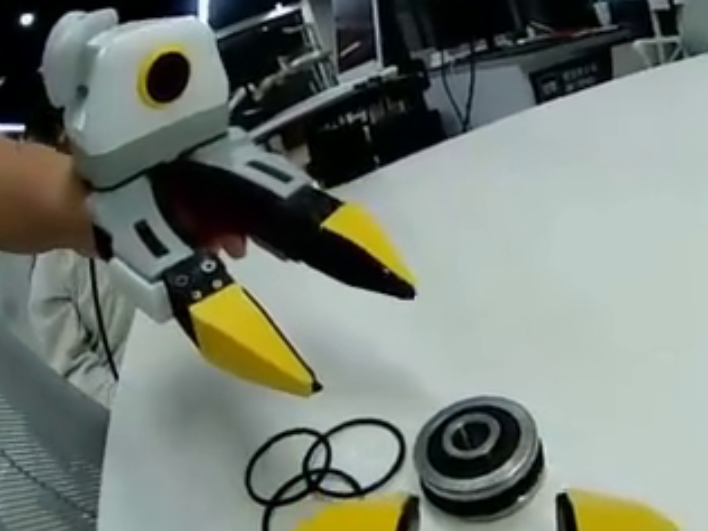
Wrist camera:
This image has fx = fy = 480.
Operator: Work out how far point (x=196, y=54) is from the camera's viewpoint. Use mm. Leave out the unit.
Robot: 192
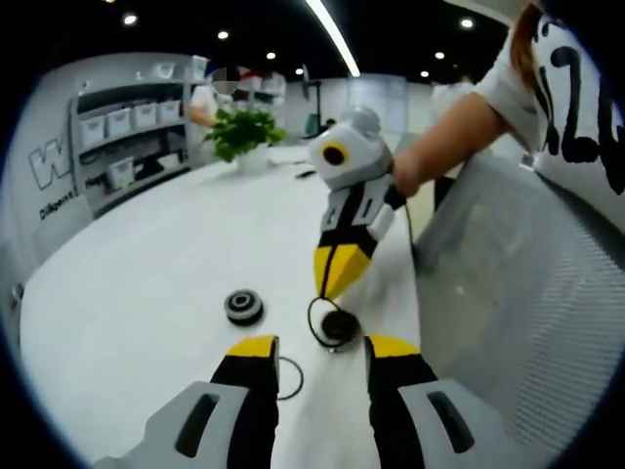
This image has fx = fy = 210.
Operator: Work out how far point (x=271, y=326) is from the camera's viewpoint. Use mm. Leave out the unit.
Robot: 198
